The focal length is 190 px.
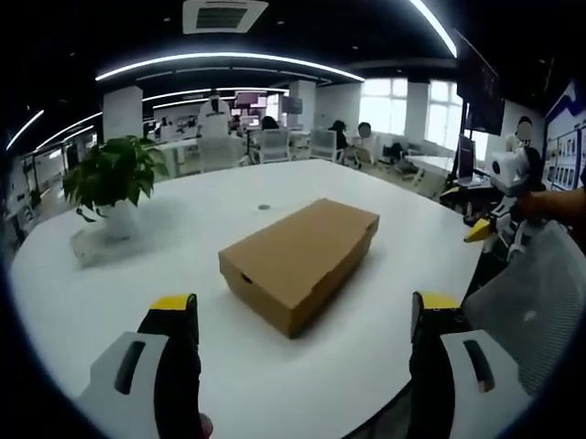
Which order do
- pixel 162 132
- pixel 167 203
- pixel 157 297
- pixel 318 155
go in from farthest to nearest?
pixel 162 132 > pixel 318 155 > pixel 167 203 > pixel 157 297

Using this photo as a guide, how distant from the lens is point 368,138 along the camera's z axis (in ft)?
11.038

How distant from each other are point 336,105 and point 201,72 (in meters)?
4.524

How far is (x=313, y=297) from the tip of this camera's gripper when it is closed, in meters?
0.132

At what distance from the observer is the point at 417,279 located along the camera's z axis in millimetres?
348

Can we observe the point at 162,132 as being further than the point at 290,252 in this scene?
Yes

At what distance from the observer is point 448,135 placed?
137.52 inches

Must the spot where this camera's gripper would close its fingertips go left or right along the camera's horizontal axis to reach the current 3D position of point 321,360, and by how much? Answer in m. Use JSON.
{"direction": "right", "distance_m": 0.030}

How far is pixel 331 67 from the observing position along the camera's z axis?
430.5 centimetres

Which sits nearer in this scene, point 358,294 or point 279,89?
point 358,294

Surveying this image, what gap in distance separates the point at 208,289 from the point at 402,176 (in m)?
4.392

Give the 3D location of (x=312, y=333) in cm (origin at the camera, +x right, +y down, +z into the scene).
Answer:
(1.7, 18.5, 25.4)

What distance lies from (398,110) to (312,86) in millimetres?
3277

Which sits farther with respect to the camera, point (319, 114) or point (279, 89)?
point (319, 114)

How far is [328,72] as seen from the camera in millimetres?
5019

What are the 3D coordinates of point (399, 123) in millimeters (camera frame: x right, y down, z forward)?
(2662, -2386, 4416)

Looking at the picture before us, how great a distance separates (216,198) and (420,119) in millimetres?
5239

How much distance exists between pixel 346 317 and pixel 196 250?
14.24 inches

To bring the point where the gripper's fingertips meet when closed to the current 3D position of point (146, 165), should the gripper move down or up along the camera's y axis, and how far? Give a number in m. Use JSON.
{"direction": "up", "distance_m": 0.189}

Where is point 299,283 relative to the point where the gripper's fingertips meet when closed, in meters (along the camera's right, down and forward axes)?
(0.000, 0.040, 0.111)

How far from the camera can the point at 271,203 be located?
0.658 metres

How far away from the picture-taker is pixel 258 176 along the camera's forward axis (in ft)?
3.071

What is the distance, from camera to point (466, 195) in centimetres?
27.3

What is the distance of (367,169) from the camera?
161.15 inches

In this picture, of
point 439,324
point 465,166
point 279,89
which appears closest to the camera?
point 439,324

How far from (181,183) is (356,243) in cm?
89.0

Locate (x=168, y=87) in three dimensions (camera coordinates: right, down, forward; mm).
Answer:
(-4278, -4004, 4167)
